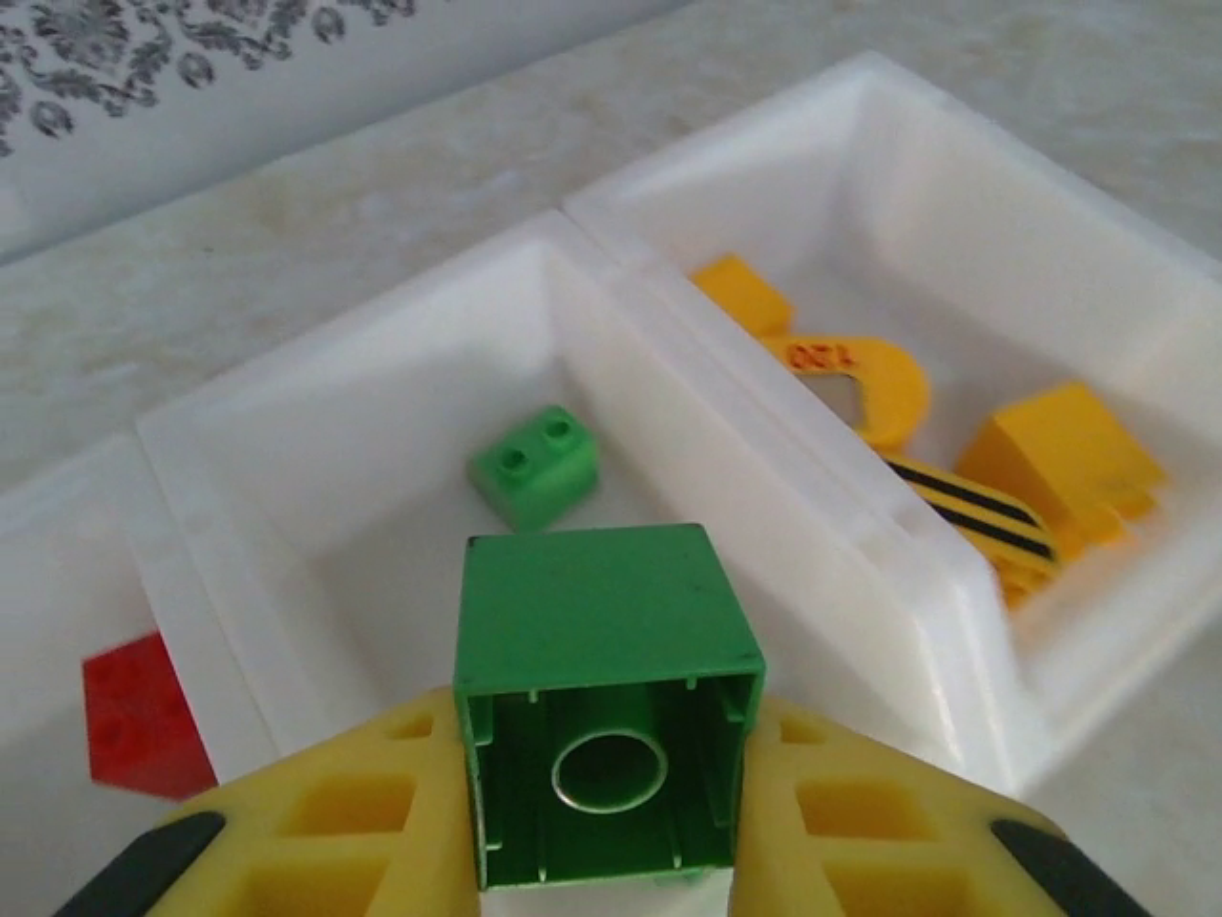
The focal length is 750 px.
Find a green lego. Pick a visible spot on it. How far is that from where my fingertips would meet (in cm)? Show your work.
Where the fingertips would meet: at (604, 739), depth ≈ 9.4 cm
Green lego: at (608, 667), depth ≈ 7.6 cm
Ahead = object depth - fingertip depth = 7.6 - 9.4 = -1.8 cm
Right of the fingertips ≈ 0.0 cm
Down from the fingertips ≈ -1.4 cm
Total distance = √(ahead² + right² + down²) = √((-1.8)² + 0.0² + (-1.4)²) = 2.3 cm
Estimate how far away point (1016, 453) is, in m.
0.21
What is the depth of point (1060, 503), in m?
0.20
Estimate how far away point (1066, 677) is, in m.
0.17
